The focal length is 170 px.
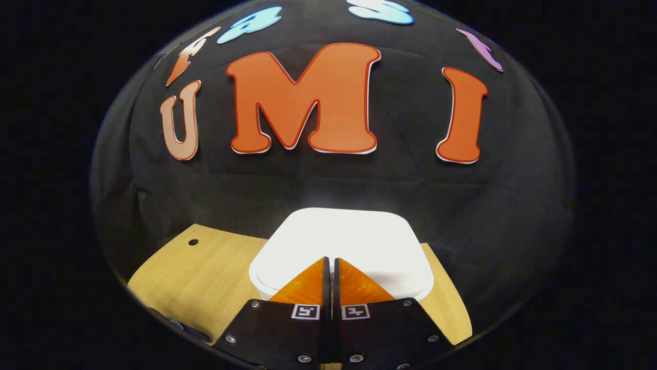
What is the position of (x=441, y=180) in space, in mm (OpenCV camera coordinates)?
(289, -29, 358)

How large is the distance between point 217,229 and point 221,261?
0.225 meters

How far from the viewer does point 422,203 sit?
0.407 meters

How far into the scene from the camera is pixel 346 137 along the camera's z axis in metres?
0.318

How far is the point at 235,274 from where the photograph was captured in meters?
0.394

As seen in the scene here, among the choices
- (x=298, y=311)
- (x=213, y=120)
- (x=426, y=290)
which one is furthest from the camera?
(x=213, y=120)

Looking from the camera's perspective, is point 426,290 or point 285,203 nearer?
point 426,290

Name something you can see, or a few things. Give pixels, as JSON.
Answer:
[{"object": "lid", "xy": [344, 241]}]

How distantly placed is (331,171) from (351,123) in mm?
130

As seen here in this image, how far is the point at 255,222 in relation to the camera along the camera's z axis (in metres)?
0.522

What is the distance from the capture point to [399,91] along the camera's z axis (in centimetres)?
25.4

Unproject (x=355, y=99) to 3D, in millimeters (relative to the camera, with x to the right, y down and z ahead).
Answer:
(50, -197, 272)

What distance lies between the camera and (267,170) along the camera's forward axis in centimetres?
38.4

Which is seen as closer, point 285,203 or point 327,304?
point 327,304

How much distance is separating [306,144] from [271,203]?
228 millimetres

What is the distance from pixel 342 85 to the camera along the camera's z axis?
0.256m

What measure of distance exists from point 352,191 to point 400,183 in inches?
4.77

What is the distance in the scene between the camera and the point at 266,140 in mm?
331
